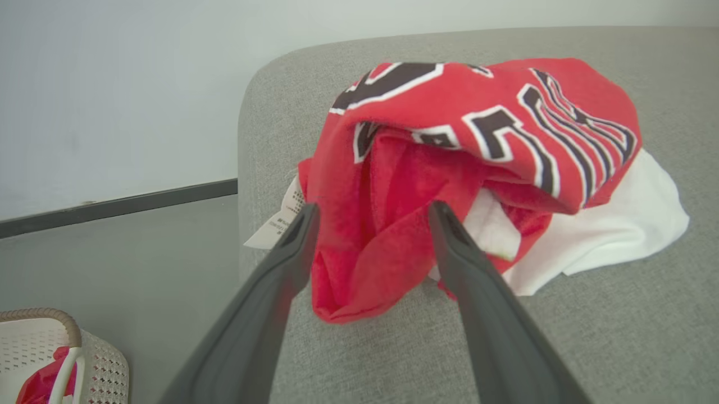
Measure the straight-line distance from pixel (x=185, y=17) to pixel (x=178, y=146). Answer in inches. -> approx. 10.1 inches
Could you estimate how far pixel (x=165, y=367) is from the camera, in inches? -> approx. 15.4 inches
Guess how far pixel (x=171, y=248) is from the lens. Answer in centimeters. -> approx. 48.9 centimeters
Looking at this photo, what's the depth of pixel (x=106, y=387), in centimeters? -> approx. 28.5 centimeters
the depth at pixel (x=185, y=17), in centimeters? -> approx. 35.1 centimeters
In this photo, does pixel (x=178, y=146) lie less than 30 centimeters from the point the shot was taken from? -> no
